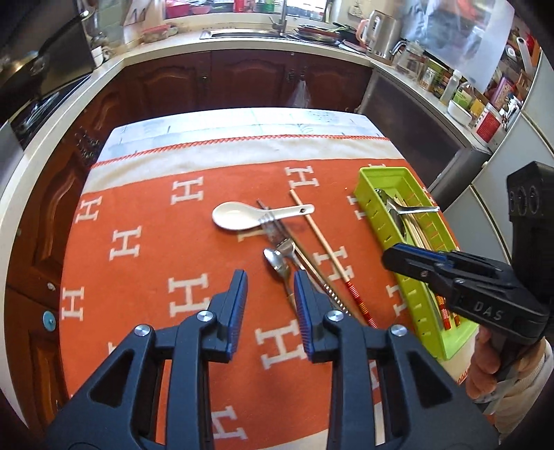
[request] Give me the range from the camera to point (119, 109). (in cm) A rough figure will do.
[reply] About 57 centimeters from the camera.
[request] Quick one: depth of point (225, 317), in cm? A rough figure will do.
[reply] Looks like 8 centimeters.
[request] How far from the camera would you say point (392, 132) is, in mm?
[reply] 771 millimeters.
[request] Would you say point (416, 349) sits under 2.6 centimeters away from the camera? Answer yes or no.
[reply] no
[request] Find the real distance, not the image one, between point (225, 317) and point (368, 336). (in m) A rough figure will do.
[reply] Straight line: 0.06 meters.
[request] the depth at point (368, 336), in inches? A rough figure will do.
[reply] Close to 3 inches.
